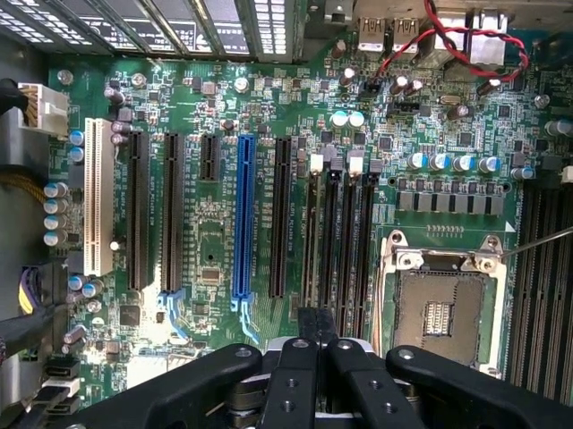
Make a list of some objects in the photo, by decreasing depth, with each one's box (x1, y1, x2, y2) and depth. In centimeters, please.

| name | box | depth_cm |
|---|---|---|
| green motherboard | [49, 33, 571, 406] | 19.5 |
| white power connector | [18, 83, 69, 138] | 18.2 |

